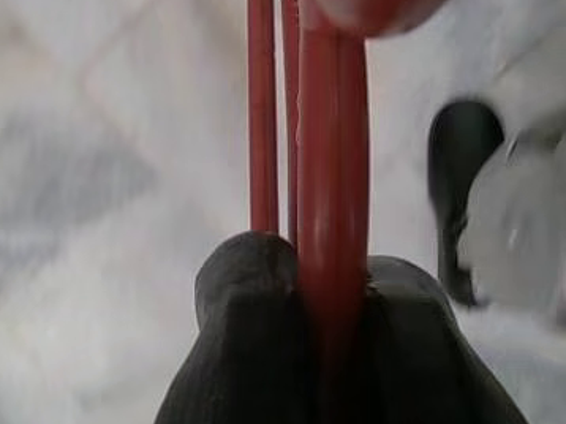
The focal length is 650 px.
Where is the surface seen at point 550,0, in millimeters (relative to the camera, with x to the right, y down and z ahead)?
(244, -193, 590)

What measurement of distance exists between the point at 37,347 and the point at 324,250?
731 millimetres

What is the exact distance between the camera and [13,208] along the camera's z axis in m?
0.71

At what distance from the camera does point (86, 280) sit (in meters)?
0.70

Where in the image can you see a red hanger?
(328,125)

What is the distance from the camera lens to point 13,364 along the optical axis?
73.8cm

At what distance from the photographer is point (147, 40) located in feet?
2.15

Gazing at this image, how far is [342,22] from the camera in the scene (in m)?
0.07

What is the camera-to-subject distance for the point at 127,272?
69.5cm

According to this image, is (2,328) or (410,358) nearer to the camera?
(410,358)

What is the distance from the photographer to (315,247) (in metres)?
0.07

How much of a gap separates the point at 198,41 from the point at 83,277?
287mm

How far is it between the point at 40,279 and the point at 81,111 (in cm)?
19.6

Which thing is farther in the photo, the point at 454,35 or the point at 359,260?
the point at 454,35

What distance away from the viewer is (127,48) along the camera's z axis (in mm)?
658

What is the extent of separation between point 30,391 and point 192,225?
28.7cm

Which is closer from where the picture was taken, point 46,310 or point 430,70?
point 430,70

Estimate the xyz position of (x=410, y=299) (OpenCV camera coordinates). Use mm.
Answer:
(15, 10, 77)
